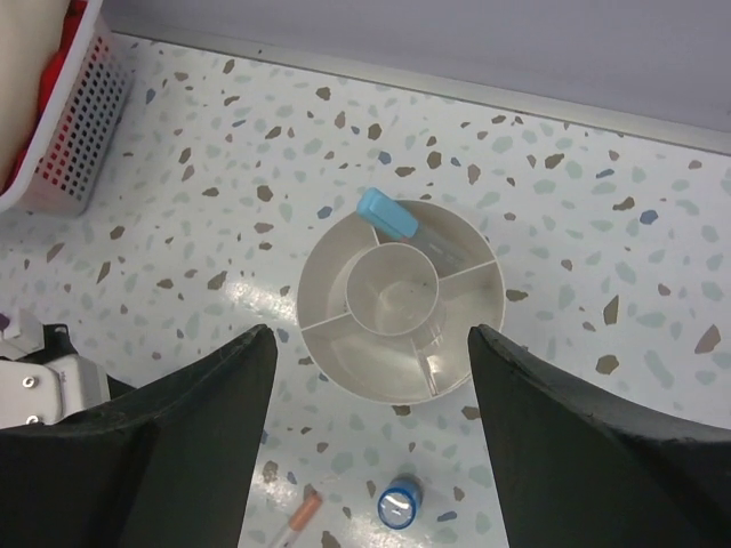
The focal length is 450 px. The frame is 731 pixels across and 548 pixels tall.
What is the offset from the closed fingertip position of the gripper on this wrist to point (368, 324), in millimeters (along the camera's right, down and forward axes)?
(-3, 12, 158)

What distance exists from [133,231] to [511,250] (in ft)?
1.298

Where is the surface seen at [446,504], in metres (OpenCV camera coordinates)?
(0.058, 0.181, 0.363)

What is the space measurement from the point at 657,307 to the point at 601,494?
0.368m

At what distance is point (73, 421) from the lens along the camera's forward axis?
73 mm

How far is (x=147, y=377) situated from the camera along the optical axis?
44.0 cm

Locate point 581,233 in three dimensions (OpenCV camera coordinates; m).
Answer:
(0.184, -0.042, 0.397)

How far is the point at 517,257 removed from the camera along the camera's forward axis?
0.402 metres

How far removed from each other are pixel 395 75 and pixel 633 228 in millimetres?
285

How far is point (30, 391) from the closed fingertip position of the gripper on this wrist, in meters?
0.178

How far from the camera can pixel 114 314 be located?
46.5cm

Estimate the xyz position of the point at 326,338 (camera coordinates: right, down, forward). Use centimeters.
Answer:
(-3.8, 4.6, 35.8)

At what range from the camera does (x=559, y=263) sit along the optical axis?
1.295 ft

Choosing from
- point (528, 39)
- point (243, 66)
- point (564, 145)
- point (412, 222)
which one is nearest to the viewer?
point (412, 222)

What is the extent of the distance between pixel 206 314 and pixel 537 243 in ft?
1.060

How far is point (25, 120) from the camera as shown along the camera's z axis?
0.416 m

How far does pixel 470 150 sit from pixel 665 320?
22.8 centimetres

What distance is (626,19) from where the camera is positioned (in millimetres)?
344

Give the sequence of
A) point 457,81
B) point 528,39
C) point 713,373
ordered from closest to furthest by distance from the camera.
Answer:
point 713,373, point 528,39, point 457,81

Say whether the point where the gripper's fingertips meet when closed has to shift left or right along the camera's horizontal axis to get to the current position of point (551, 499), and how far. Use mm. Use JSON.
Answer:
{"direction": "right", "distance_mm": 34}

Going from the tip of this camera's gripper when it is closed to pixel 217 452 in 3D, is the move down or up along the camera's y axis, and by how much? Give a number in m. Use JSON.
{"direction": "down", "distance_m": 0.020}

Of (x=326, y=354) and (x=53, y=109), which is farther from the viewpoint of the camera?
(x=53, y=109)

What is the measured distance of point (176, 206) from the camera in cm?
48.4

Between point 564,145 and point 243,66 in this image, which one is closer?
point 564,145

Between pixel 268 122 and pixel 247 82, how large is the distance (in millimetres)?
63

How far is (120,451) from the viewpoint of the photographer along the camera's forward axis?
2.41 inches

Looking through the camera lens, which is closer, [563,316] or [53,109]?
[563,316]
